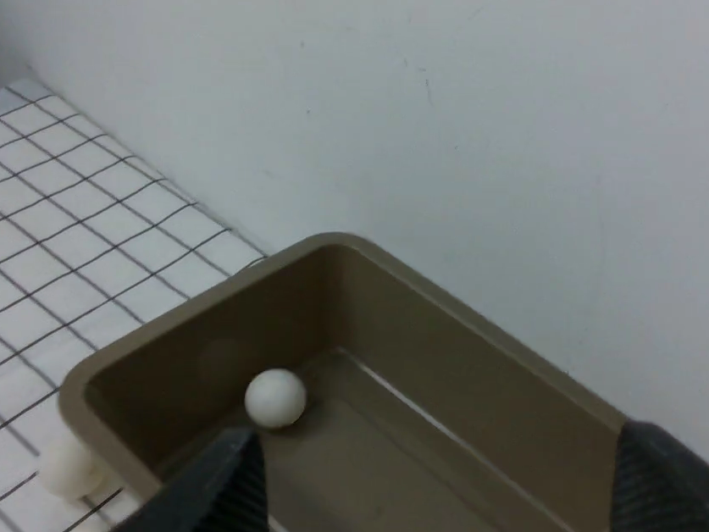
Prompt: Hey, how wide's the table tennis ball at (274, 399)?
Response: 41 mm

